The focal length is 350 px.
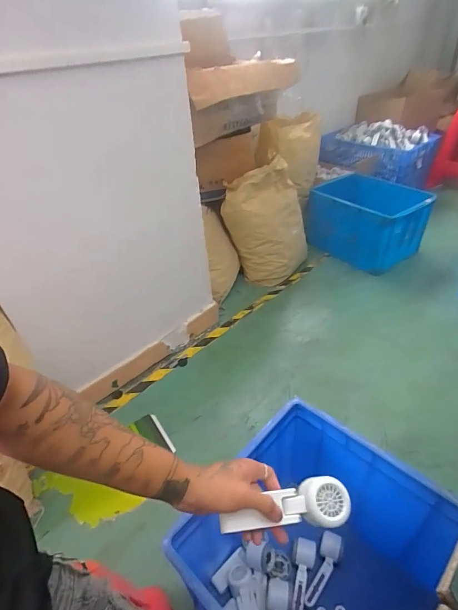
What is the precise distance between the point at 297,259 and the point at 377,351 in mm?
643

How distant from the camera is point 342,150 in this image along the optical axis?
2.52 metres

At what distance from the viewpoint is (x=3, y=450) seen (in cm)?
35.3

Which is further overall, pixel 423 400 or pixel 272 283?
pixel 272 283

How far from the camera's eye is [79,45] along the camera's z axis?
833 mm

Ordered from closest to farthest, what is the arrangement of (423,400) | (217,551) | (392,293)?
(217,551), (423,400), (392,293)

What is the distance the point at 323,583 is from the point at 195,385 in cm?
73.2

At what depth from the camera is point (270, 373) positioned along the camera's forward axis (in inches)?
54.75

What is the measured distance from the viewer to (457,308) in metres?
1.61

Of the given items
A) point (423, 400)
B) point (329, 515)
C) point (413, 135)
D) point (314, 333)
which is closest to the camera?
point (329, 515)

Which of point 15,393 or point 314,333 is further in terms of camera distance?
point 314,333

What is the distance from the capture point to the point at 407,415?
3.894 feet

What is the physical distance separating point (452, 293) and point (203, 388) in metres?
1.28

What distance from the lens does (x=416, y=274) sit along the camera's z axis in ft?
6.06

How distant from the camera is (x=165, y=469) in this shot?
1.380 feet

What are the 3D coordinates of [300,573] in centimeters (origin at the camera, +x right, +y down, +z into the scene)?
(17.1, 63.8, 82.9)

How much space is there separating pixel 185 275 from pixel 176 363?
364 millimetres

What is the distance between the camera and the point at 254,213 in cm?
157.6

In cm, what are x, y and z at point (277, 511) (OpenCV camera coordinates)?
(6.1, 25.8, 43.5)

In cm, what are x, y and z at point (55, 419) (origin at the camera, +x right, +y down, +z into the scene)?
(-18.2, 12.0, 36.6)

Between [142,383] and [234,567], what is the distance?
0.69 meters

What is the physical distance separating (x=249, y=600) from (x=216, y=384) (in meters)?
0.70
